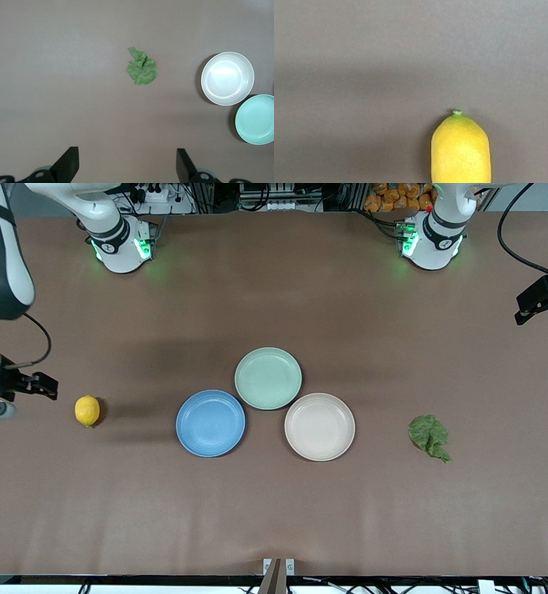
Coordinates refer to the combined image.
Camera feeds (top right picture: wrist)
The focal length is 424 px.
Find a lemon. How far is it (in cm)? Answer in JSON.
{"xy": [462, 159], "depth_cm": 38.1}
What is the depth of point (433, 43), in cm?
43.0
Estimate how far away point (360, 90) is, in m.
0.43
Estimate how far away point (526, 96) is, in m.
0.44
